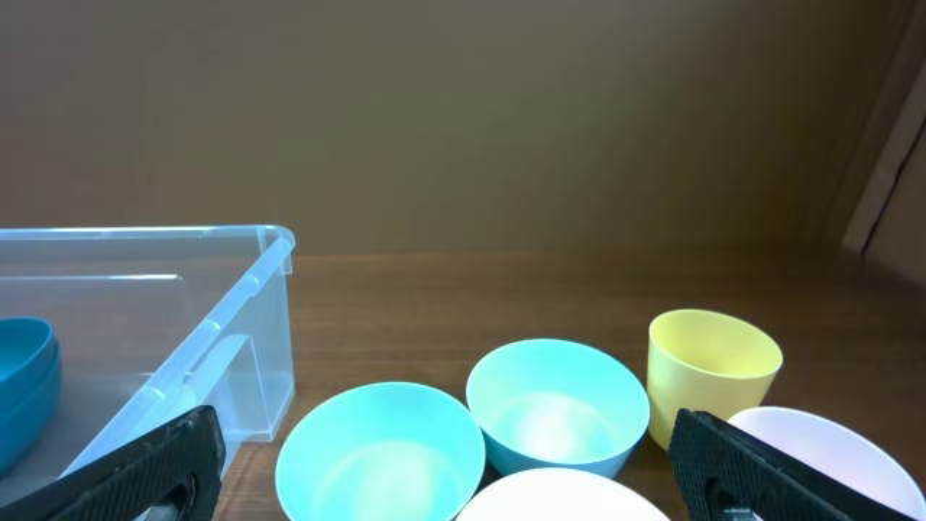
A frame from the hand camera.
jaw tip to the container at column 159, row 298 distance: 0.348 meters
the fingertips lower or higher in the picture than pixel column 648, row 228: lower
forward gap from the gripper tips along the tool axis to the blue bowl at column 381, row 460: 0.159 meters
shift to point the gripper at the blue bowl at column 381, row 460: left 0.054 meters, down 0.185 meters
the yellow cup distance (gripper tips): 0.308 meters
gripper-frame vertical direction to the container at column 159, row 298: down
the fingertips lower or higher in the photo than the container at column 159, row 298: lower
